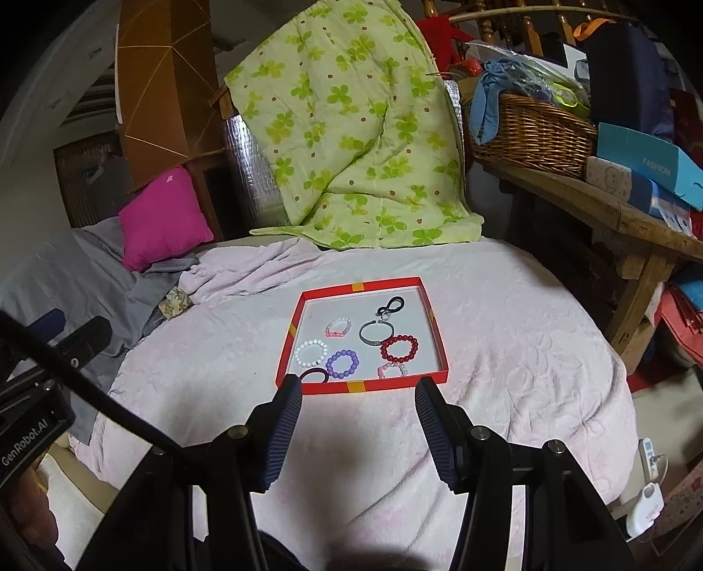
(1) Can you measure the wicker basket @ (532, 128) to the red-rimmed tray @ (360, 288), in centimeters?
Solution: ~65.1 cm
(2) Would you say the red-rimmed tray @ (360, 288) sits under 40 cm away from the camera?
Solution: no
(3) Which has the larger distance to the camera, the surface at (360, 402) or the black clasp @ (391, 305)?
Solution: the black clasp @ (391, 305)
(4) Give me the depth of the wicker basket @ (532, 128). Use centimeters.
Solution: ~48.6 cm
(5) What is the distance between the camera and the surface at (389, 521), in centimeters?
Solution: ~24.5 cm
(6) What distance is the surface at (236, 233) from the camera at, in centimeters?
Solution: ~114.2 cm
